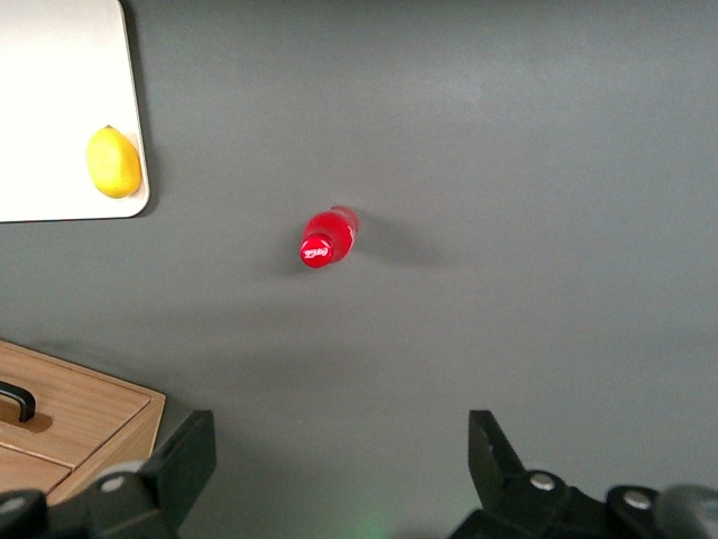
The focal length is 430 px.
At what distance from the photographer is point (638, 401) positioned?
0.60m

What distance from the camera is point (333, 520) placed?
0.66 m

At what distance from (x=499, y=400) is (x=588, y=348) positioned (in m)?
0.14

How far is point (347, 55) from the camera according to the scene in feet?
1.67

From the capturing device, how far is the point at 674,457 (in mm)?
616

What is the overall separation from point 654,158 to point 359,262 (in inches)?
15.20

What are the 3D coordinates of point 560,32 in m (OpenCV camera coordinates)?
(0.228, -0.277, 0.498)

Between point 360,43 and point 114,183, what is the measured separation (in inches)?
13.16

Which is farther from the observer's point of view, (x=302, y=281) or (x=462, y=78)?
(x=302, y=281)

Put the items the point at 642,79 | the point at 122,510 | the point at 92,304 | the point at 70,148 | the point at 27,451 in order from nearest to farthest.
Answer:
the point at 122,510 → the point at 27,451 → the point at 642,79 → the point at 70,148 → the point at 92,304

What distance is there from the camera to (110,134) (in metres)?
0.50

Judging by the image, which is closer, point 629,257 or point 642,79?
point 642,79

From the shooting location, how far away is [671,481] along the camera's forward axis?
625 mm

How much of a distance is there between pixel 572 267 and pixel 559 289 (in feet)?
0.11

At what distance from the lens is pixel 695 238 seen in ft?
1.79

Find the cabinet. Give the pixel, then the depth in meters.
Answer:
(68,427), 0.493 meters

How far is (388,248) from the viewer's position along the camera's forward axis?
560 mm

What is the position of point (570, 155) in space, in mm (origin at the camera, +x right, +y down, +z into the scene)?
(253, -141, 528)
